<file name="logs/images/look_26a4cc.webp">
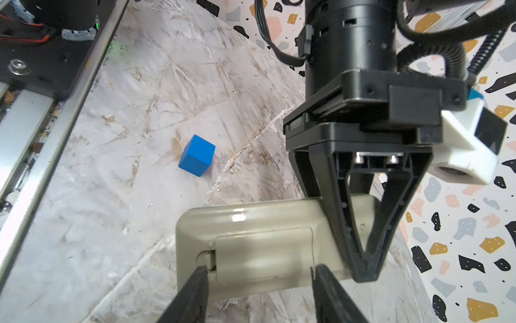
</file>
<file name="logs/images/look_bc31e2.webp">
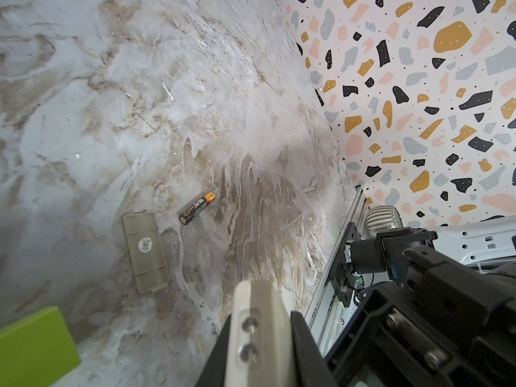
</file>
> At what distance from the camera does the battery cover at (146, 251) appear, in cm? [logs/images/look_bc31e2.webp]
About 16.9 cm
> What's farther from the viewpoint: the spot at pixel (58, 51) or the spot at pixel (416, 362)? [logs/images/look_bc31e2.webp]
The spot at pixel (58, 51)
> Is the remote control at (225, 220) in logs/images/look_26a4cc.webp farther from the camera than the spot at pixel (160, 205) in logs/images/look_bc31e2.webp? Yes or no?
No
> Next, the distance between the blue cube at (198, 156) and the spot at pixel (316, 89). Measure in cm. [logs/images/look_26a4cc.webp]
About 15.9 cm
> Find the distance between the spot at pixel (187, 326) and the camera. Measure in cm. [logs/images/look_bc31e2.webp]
About 17.7 cm
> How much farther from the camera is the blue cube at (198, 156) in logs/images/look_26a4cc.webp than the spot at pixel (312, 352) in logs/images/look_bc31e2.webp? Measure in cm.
18.2 cm
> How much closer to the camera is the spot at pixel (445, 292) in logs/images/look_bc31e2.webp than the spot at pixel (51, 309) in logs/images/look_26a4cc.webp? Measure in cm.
5.6 cm
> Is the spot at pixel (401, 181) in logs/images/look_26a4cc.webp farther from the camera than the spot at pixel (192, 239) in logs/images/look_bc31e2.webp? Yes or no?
No
